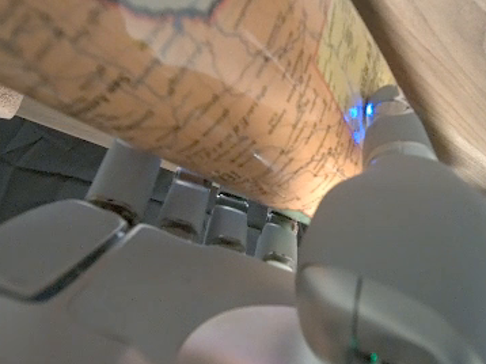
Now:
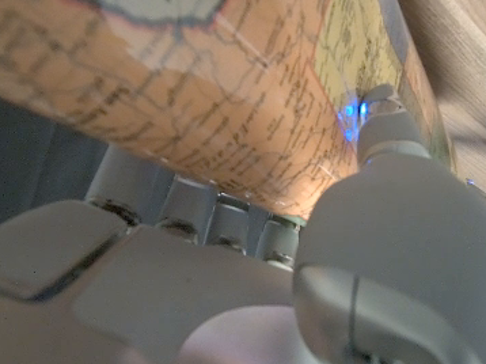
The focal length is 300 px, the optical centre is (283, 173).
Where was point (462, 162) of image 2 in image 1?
hidden
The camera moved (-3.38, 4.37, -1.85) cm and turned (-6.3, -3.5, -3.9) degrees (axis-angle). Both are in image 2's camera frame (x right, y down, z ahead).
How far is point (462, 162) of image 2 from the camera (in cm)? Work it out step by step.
Match in image 1: hidden, so can't triangulate
Estimated depth ≈ 56.2 cm
